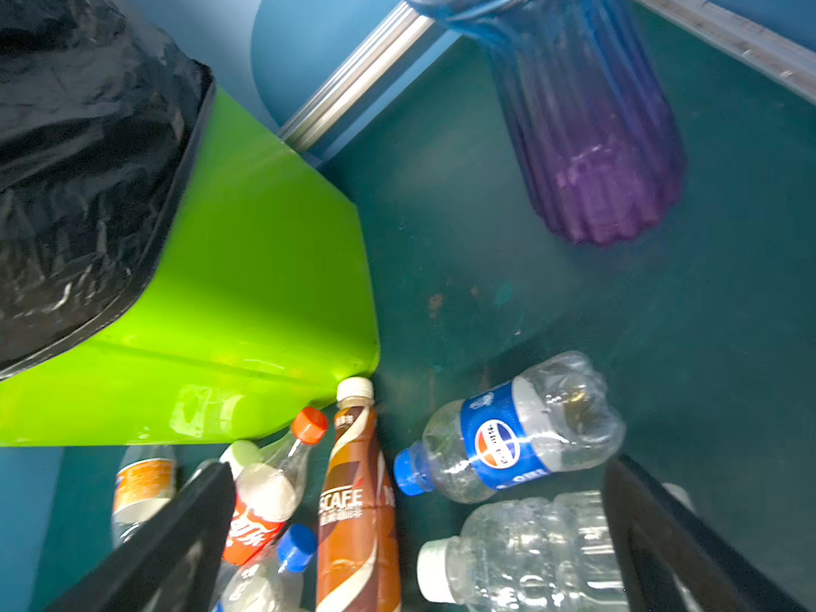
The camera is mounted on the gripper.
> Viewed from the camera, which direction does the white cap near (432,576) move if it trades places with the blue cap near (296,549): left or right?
left
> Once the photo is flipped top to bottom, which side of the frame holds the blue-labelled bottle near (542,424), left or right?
right
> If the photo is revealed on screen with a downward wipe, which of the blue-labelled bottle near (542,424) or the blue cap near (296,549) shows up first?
the blue-labelled bottle
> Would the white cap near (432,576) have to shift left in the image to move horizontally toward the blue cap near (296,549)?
yes
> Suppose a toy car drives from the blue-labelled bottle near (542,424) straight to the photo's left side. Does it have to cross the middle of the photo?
yes
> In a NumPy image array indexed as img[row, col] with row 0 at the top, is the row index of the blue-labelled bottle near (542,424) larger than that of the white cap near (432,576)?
no
